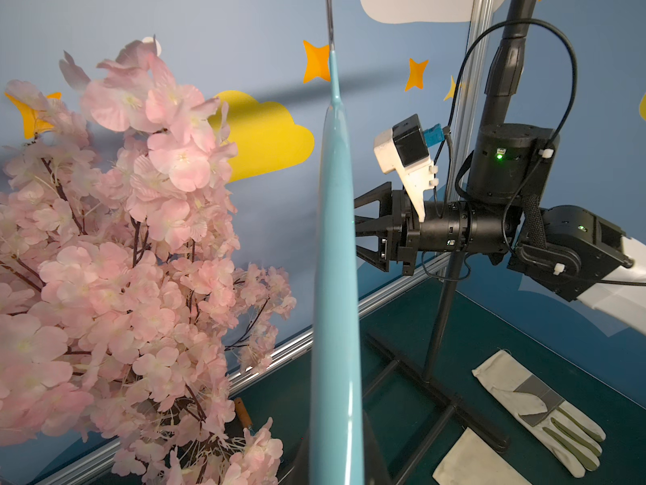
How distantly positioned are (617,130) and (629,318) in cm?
47.2

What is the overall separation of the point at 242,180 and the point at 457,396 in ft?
2.037

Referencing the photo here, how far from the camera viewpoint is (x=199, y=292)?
33.8cm

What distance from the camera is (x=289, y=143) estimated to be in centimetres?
52.2

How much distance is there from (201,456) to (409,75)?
70.7 cm

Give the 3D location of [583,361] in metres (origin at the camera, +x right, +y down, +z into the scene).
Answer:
(0.675, 0.286, 0.644)

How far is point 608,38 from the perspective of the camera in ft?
1.617

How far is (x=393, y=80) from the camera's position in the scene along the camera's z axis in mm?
599

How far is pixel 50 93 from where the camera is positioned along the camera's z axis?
0.340 metres

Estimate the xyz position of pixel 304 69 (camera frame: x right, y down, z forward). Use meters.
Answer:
(-0.030, -0.274, 0.488)

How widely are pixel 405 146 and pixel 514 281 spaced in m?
0.731

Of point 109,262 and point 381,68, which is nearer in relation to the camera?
point 109,262

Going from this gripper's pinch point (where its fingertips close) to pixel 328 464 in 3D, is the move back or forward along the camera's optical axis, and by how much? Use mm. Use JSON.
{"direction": "back", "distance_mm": 37}

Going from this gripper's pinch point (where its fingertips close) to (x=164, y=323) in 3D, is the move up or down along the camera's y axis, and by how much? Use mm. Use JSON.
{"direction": "down", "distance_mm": 28}

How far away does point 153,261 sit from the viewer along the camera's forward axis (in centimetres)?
30.7

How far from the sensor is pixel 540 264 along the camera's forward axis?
0.846ft

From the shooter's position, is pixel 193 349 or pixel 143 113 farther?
pixel 193 349

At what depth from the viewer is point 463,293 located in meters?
0.900

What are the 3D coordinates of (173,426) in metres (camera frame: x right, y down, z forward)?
(-0.037, 0.043, 0.067)

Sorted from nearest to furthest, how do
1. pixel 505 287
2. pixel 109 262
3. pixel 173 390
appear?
pixel 109 262 → pixel 173 390 → pixel 505 287

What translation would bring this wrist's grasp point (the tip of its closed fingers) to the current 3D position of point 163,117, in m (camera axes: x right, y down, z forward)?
(-0.101, -0.127, 0.084)

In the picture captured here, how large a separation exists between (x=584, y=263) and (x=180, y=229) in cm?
37.2

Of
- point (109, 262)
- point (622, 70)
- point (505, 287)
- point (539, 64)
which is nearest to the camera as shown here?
point (109, 262)

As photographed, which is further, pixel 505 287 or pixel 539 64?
pixel 505 287

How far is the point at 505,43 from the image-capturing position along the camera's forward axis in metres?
0.269

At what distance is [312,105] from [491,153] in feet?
1.153

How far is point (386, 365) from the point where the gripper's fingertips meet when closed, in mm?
668
